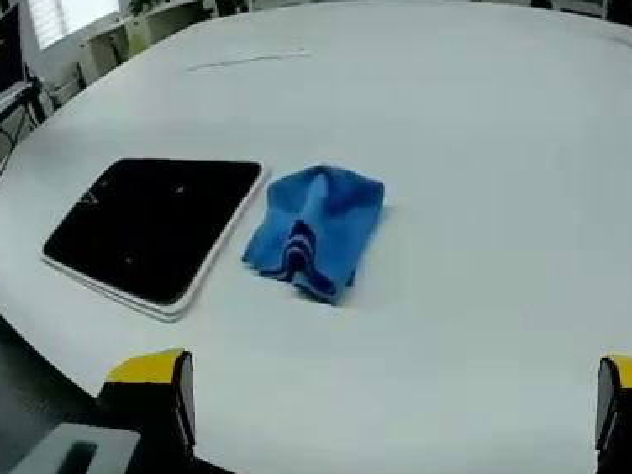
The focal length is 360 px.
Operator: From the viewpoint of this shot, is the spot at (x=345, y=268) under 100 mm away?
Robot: no
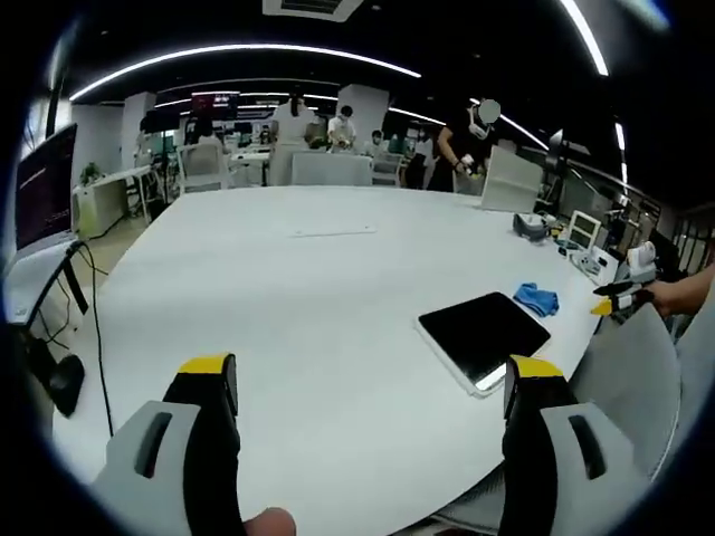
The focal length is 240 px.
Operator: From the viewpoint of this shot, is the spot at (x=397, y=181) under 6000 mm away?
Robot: yes
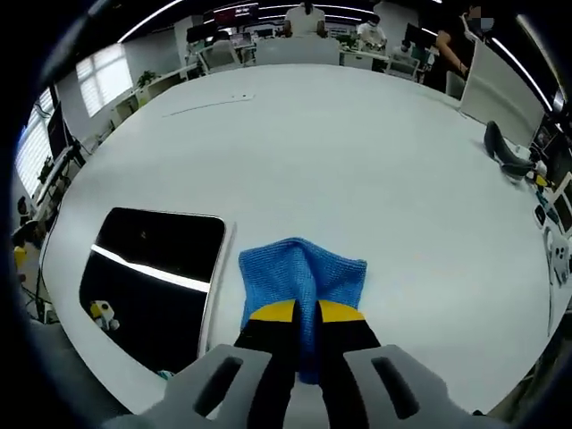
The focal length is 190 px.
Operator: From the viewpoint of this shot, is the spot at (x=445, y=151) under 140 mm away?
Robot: no
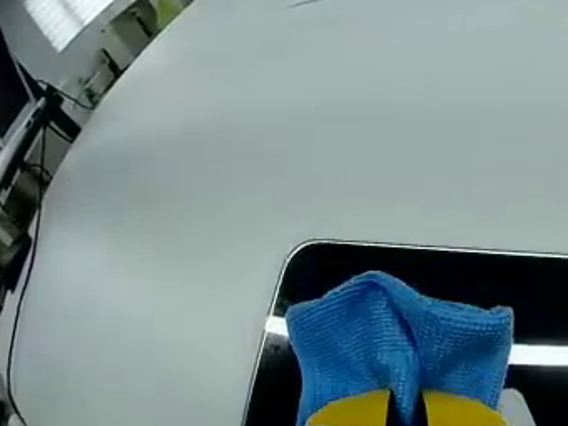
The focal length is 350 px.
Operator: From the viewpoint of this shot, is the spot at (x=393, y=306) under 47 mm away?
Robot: no
